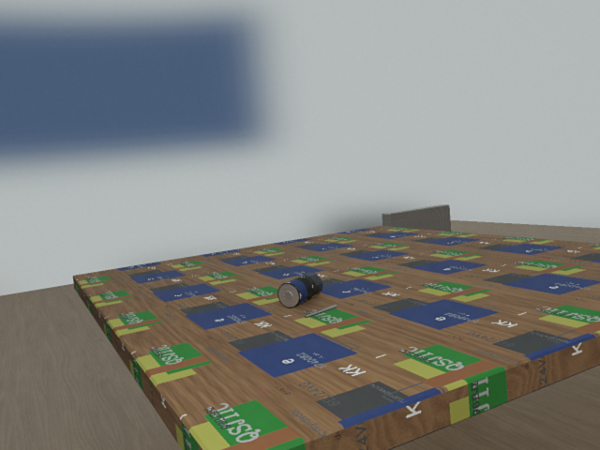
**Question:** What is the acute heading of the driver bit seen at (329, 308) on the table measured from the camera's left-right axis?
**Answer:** 41 degrees

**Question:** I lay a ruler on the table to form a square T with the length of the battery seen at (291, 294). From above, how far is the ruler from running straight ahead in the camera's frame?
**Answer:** 60 degrees

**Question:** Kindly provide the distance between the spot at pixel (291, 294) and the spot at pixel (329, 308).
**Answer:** 2.1 inches

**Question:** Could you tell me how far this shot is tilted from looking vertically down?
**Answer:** 84 degrees

